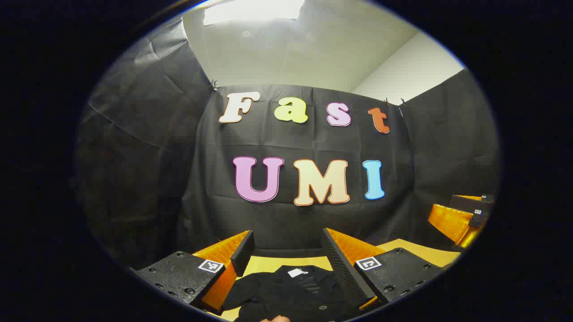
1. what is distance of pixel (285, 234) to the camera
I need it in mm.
728 mm
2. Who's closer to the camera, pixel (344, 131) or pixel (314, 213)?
pixel (314, 213)
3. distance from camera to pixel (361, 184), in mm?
791 mm
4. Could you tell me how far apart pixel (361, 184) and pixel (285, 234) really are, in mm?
571 mm
